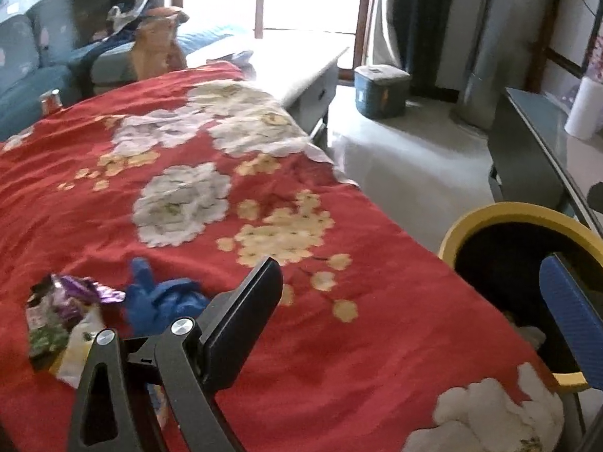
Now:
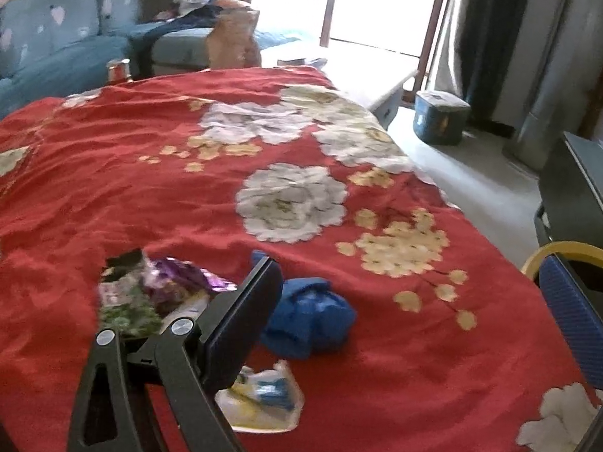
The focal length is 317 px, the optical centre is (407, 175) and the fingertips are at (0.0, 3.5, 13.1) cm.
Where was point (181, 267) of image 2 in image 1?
[77, 284]
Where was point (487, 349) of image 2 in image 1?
[369, 343]
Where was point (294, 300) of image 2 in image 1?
[157, 304]
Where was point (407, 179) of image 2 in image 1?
[295, 161]
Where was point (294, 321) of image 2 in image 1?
[158, 325]
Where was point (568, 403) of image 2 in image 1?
[475, 404]
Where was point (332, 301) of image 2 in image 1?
[193, 301]
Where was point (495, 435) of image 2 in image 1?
[378, 445]
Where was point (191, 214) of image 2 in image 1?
[97, 231]
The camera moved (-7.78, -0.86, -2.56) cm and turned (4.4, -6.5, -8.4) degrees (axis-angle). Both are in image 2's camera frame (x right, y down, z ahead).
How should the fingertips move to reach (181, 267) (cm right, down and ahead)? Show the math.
Same point in image 1: (77, 284)
Lens distortion: too large to triangulate
Depth by eye ≈ 16.1 cm
Right of the camera ≈ -14.7 cm
Down from the camera ≈ 6.0 cm
Offset = (right, down, depth) - fingertips = (-14.7, 6.0, 16.1) - (0.0, 3.5, 13.1) = (-14.7, 2.5, 3.0) cm
Would the fingertips close on that exact spot? no
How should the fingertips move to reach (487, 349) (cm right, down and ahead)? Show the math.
Same point in image 1: (369, 343)
Lens distortion: too large to triangulate
Depth by eye ≈ 19.9 cm
Right of the camera ≈ 5.8 cm
Down from the camera ≈ 12.6 cm
Offset = (right, down, depth) - fingertips = (5.8, 12.6, 19.9) - (0.0, 3.5, 13.1) = (5.8, 9.1, 6.8) cm
Would the fingertips close on that exact spot? no
